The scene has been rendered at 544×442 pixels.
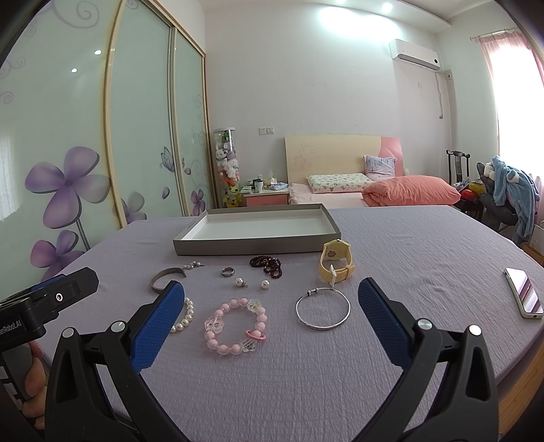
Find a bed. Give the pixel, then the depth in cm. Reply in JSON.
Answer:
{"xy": [374, 190], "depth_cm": 147.2}

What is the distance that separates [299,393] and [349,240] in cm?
32.4

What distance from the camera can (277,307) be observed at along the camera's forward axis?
0.826 feet

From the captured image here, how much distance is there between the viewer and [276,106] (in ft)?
7.178

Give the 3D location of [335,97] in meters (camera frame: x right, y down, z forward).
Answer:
(0.761, -1.474, 2.117)

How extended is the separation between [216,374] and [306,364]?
8.9 centimetres

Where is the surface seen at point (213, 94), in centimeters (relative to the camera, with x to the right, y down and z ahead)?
(-70.3, -153.2, 213.7)

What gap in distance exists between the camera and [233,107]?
2.199 meters

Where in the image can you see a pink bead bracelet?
(235, 326)

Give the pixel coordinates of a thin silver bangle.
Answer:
(322, 308)

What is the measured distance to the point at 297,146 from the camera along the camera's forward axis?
227.5cm

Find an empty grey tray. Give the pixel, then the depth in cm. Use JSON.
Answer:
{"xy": [252, 245], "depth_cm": 37.8}

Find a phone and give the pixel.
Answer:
(524, 292)

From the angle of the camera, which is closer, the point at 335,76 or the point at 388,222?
the point at 388,222

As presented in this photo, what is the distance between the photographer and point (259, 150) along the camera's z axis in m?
2.361

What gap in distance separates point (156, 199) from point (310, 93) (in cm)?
202.8

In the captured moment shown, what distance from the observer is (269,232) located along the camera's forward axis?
18.77 inches

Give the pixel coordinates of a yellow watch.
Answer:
(336, 264)

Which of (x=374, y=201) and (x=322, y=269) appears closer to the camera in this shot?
(x=322, y=269)

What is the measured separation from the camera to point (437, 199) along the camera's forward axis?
44.97 inches

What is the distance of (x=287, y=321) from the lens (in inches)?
8.96

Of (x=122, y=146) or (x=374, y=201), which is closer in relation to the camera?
(x=122, y=146)

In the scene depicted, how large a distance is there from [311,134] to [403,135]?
1279 millimetres
